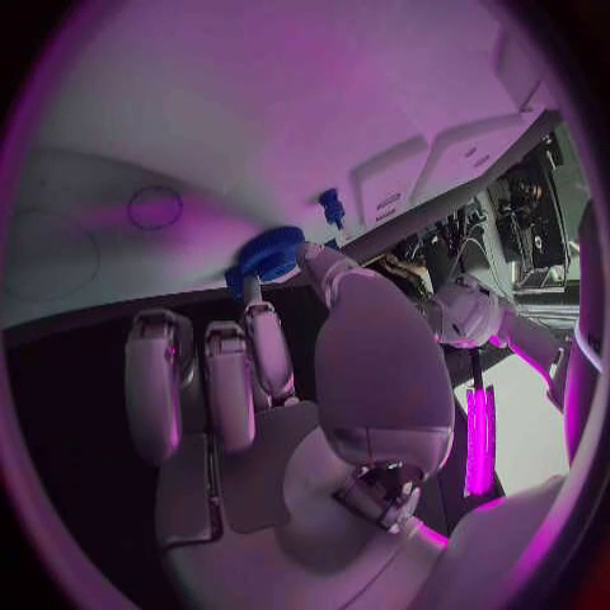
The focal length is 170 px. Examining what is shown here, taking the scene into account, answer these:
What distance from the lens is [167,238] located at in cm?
7.3

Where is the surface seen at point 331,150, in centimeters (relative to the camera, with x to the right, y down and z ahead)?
(1.5, -6.2, 7.2)

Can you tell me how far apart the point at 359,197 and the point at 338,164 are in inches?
1.81

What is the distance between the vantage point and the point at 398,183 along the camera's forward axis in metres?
0.112

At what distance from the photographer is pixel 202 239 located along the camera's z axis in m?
0.092

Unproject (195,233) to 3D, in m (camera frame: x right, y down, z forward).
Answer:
(-0.059, -0.032, 0.083)

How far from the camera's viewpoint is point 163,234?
0.069 m

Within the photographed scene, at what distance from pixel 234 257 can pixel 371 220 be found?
148 millimetres

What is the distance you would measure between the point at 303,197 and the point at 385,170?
5.7cm

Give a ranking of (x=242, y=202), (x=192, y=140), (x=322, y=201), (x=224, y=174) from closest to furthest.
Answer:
(x=192, y=140) → (x=224, y=174) → (x=242, y=202) → (x=322, y=201)

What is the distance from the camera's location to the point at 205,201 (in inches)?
2.68

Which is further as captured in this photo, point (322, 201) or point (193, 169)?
point (322, 201)

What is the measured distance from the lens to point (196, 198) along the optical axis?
0.064m

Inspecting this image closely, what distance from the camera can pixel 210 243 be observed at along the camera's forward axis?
3.95 inches

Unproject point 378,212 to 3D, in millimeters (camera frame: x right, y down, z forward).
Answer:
(82, -77, 160)

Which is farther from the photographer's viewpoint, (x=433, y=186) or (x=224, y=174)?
(x=433, y=186)

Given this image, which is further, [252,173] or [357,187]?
[357,187]

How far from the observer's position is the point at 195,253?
0.100 meters

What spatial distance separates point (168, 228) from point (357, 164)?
110mm

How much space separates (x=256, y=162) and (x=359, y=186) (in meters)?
0.075

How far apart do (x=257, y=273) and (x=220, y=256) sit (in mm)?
34

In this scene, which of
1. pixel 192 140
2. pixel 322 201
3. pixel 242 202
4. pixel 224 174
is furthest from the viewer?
pixel 322 201

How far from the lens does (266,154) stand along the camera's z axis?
0.199 feet
